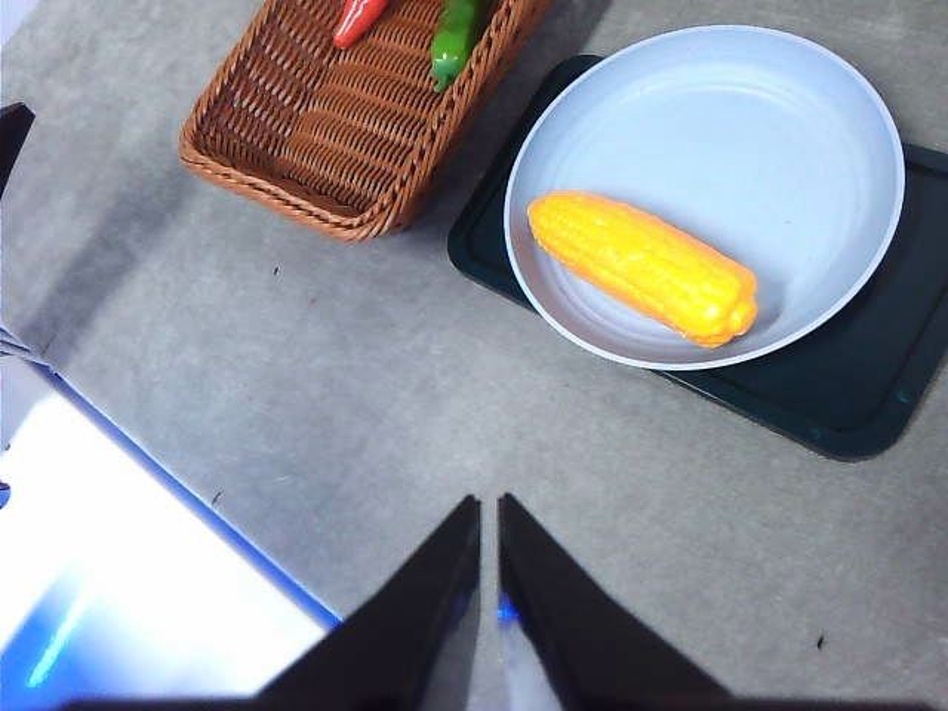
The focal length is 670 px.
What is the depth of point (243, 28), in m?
0.562
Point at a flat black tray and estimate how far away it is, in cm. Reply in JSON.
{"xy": [861, 369], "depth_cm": 31.6}
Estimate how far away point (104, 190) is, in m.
0.561
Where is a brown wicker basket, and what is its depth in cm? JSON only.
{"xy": [319, 157], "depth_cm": 47.3}
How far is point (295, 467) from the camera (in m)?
0.412
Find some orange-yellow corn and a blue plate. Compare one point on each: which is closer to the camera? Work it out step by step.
Orange-yellow corn: at (642, 267), depth ≈ 32.2 cm
Blue plate: at (785, 120), depth ≈ 36.6 cm
Comparison: 32.2 < 36.6
Closer to the camera: orange-yellow corn
